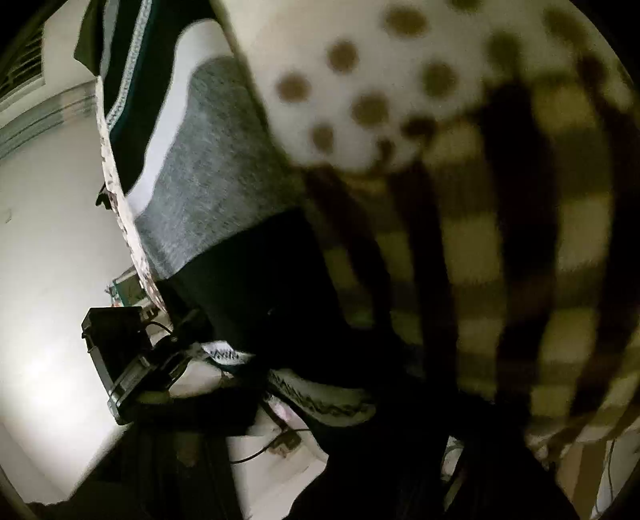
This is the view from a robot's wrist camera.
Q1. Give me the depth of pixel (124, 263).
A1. 173.0 centimeters

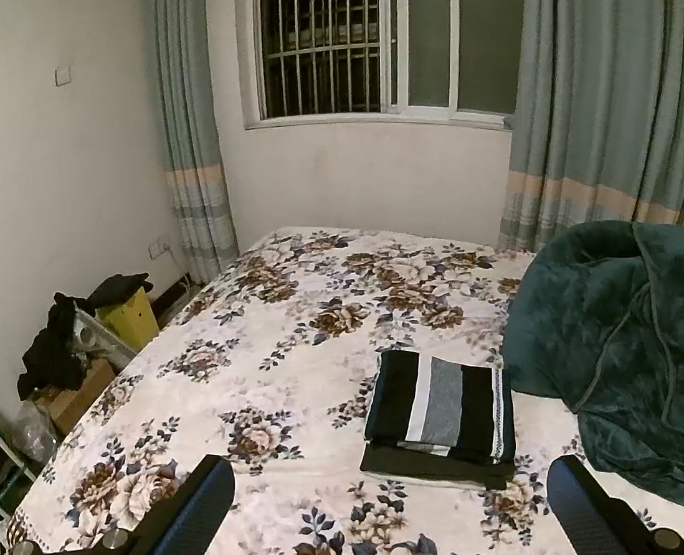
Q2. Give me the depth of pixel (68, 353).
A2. 139.9 centimeters

